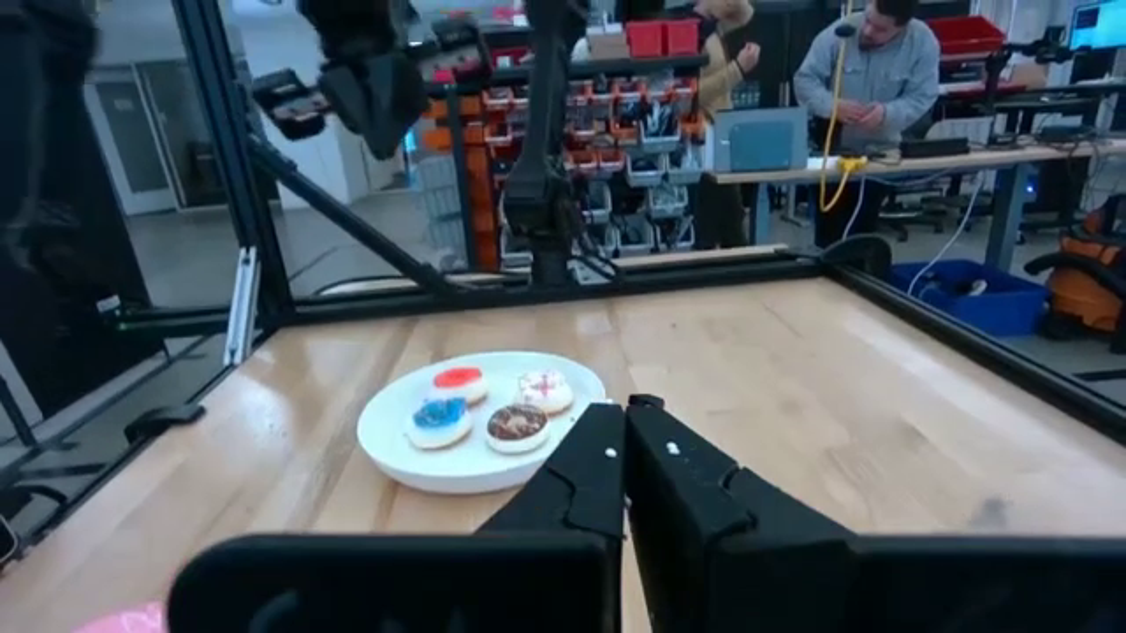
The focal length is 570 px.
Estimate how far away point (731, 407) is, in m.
0.47
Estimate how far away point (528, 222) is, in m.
0.71
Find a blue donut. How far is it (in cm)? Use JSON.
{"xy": [440, 414], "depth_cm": 43.9}
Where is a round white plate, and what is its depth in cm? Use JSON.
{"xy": [463, 468], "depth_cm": 40.6}
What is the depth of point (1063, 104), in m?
2.96
